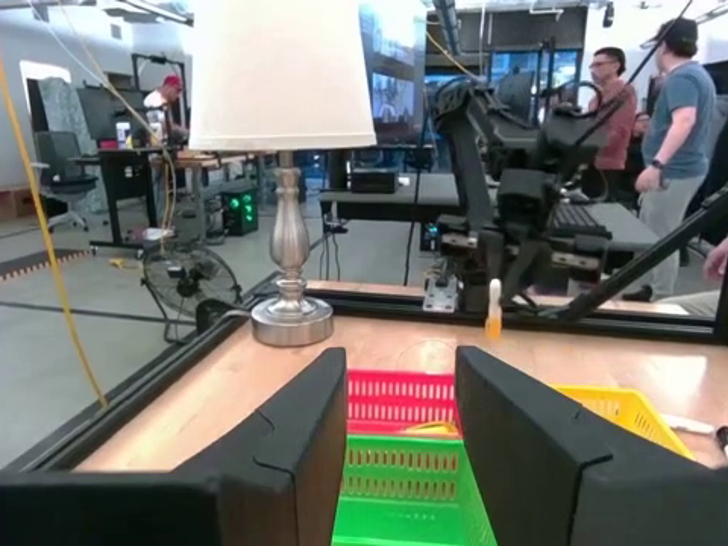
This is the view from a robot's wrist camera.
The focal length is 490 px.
Can you tell how far the table located at (398,346) is from the camera? No need to be exact. Write numbers in words. seven hundred ninety-six millimetres
Who's farther from the camera here, the spot at (267,461) or the spot at (433,210)? the spot at (433,210)
how far away is the spot at (299,305) from the camera in this shot
No need to be exact. Write numbers in words. eight hundred seventy millimetres
